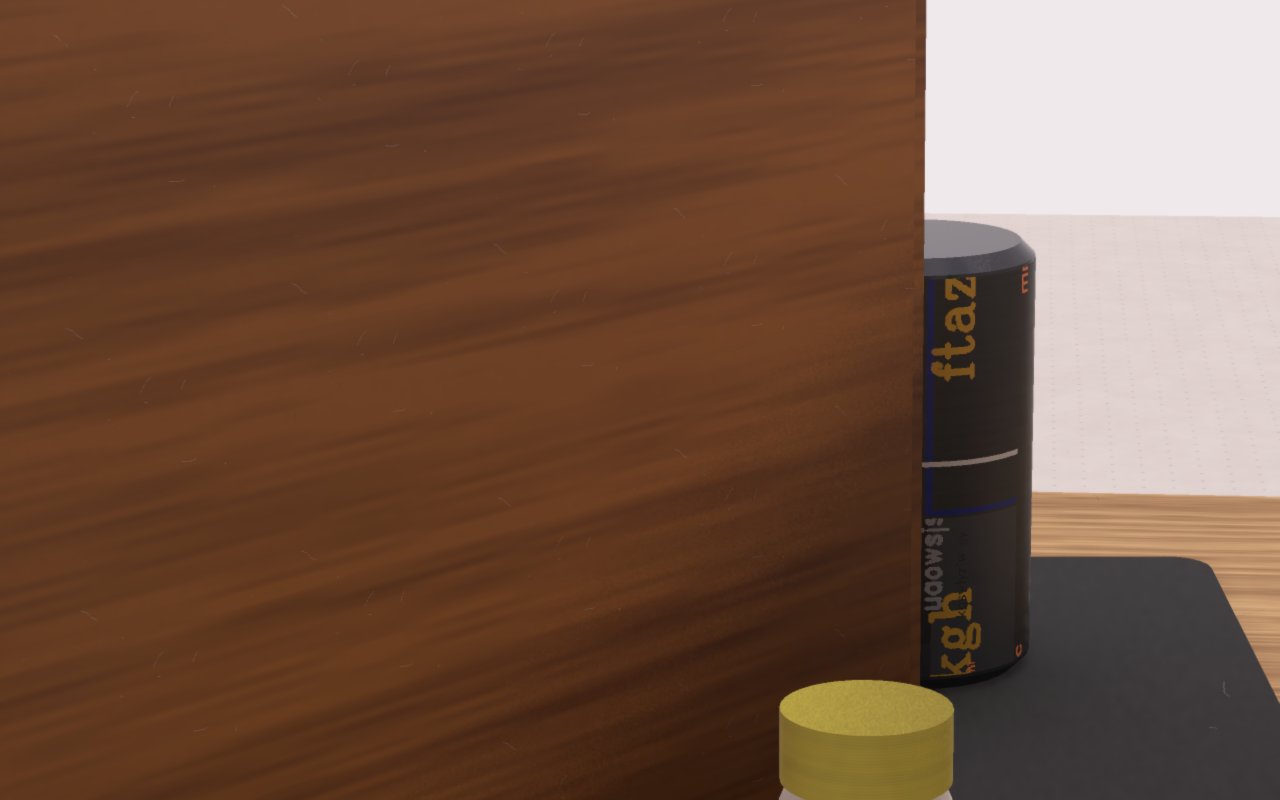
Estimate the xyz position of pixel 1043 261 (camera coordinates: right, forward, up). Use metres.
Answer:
(0.603, 5.044, 0.207)

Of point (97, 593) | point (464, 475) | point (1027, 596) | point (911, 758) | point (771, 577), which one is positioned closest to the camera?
point (911, 758)

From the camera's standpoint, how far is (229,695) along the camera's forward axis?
0.683 m

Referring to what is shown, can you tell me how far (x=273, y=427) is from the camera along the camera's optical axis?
0.680 metres

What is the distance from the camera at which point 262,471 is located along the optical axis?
0.680 m

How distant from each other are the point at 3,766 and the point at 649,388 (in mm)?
184

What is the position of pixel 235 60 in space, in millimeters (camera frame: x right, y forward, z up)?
(-79, 658, 66)

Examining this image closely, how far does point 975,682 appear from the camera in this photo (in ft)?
3.091

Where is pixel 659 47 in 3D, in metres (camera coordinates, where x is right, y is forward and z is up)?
(0.004, 0.744, 0.078)

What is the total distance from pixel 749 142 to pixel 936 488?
180mm

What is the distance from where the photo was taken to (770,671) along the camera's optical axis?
0.806 metres

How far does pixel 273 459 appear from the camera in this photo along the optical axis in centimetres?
68.1

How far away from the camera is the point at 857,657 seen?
829 mm

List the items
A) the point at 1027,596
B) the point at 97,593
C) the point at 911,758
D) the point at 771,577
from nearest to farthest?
the point at 911,758 → the point at 97,593 → the point at 771,577 → the point at 1027,596

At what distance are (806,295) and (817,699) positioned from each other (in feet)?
0.724

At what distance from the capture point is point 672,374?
76.4cm

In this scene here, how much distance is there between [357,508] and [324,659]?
0.032 m

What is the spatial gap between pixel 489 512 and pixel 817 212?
4.69 inches

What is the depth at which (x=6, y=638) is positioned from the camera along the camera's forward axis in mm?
640

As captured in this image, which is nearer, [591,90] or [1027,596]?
[591,90]

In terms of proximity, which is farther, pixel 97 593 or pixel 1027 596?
pixel 1027 596

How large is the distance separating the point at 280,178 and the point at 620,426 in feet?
0.387
